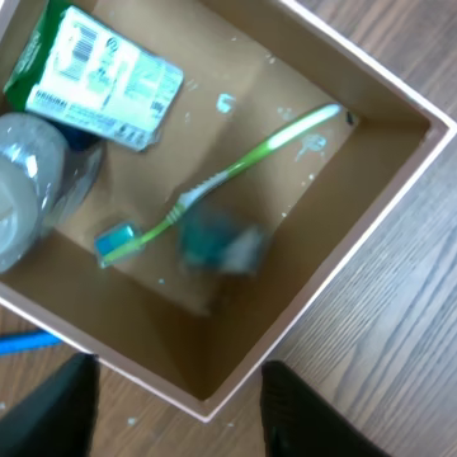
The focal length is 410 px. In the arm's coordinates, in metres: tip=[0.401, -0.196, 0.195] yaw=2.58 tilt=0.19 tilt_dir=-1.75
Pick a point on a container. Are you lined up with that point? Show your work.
Container: at (184, 330)
Where the gripper would land: (197, 200)
Offset right in the picture ≈ -0.006 m
Offset up in the picture ≈ -0.085 m
Picture right, in the arm's axes = (cos(yaw), sin(yaw)) = (cos(2.58), sin(2.58)) = (-0.846, 0.533)
Picture up, in the arm's axes = (-sin(yaw), cos(yaw)) = (-0.533, -0.846)
Move = offset right × picture right + offset up × picture up = -0.006 × (-0.846, 0.533) + (-0.085) × (-0.533, -0.846) = (0.050, 0.069) m
Goal = tip + move = (0.401, -0.196) + (0.050, 0.069) = (0.451, -0.127) m
Distance to move = √(0.050² + 0.069²) = 0.085 m
Lined up (within 0.02 m)? 0.085 ≥ 0.02, so no
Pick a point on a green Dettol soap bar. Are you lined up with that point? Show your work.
Green Dettol soap bar: at (89, 80)
Where the gripper would land: (197, 200)
Offset right in the picture ≈ -0.054 m
Offset up in the picture ≈ 0.075 m
Picture right, in the arm's axes = (cos(yaw), sin(yaw)) = (cos(2.58), sin(2.58)) = (-0.846, 0.533)
Picture up, in the arm's axes = (-sin(yaw), cos(yaw)) = (-0.533, -0.846)
Move = offset right × picture right + offset up × picture up = -0.054 × (-0.846, 0.533) + 0.075 × (-0.533, -0.846) = (0.006, -0.092) m
Goal = tip + move = (0.401, -0.196) + (0.006, -0.092) = (0.407, -0.288) m
Distance to move = √(0.006² + (-0.092)²) = 0.092 m
Lined up (within 0.02 m)? 0.092 ≥ 0.02, so no
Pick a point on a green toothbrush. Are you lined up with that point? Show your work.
Green toothbrush: at (320, 114)
Where the gripper would land: (197, 200)
Offset right in the picture ≈ 0.078 m
Offset up in the picture ≈ 0.058 m
Picture right, in the arm's axes = (cos(yaw), sin(yaw)) = (cos(2.58), sin(2.58)) = (-0.846, 0.533)
Picture up, in the arm's axes = (-sin(yaw), cos(yaw)) = (-0.533, -0.846)
Move = offset right × picture right + offset up × picture up = 0.078 × (-0.846, 0.533) + 0.058 × (-0.533, -0.846) = (-0.097, -0.007) m
Goal = tip + move = (0.401, -0.196) + (-0.097, -0.007) = (0.304, -0.203) m
Distance to move = √((-0.097)² + (-0.007)²) = 0.097 m
Lined up (within 0.02 m)? 0.097 ≥ 0.02, so no
